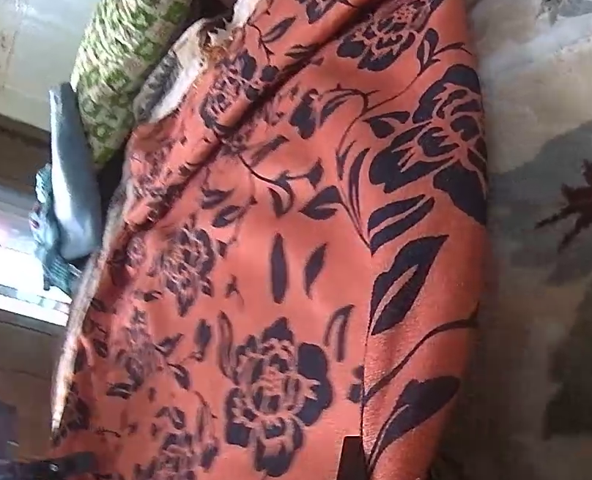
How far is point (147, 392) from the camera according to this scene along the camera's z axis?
1.010ft

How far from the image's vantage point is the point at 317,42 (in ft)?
0.891

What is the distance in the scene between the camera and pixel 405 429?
0.091 meters

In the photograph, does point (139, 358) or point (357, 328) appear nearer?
point (357, 328)

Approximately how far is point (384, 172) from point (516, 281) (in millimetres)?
57

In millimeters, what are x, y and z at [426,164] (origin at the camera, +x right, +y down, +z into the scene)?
(40, -25, 136)

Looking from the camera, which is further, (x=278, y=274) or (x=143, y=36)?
(x=143, y=36)

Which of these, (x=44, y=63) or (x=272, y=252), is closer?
(x=272, y=252)

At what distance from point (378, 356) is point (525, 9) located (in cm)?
17.2

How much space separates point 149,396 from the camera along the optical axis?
0.302 m

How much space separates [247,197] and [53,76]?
1.424m

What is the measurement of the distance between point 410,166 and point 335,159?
0.199 ft

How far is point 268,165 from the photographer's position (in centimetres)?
25.3

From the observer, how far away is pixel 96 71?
2.363ft

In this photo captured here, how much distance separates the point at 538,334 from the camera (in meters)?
0.112

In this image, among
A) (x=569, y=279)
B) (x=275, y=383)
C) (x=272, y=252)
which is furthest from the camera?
(x=272, y=252)

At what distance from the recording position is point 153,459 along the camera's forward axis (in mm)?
263

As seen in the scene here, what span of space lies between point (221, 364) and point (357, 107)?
0.477 feet

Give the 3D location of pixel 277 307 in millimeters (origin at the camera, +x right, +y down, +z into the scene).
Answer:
(-9, 30, 203)

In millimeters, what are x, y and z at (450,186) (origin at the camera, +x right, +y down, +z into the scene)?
(43, -16, 123)

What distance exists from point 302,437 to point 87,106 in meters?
0.776

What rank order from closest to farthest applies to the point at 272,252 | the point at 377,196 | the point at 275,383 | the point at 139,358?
the point at 377,196 < the point at 275,383 < the point at 272,252 < the point at 139,358

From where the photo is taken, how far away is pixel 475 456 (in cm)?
11.5
